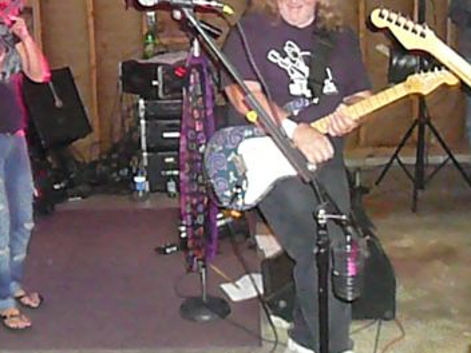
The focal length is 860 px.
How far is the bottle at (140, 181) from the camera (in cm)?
610.3
